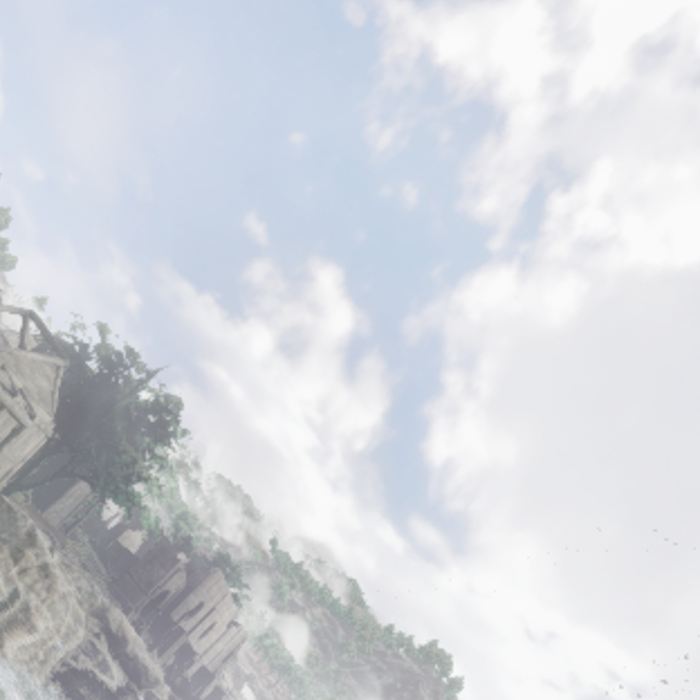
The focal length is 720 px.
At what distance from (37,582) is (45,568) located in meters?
0.69

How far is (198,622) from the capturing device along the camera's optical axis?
251ft

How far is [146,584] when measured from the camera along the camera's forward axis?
2299 inches

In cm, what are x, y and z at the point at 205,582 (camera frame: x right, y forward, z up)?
(-1500, 7001, -2286)

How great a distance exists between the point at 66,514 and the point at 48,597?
23931 mm

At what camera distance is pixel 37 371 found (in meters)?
36.2

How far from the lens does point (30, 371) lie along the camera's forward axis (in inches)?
1413

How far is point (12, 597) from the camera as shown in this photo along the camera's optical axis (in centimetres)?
3009

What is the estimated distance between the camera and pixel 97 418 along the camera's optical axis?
45.1 metres

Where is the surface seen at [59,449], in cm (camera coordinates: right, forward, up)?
(-1906, 4391, -641)

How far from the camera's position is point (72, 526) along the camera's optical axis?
55.9 meters

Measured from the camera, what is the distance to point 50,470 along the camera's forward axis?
175ft

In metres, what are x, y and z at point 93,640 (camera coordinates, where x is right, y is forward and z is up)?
(-15.20, 39.98, -16.80)

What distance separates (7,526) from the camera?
3162 centimetres
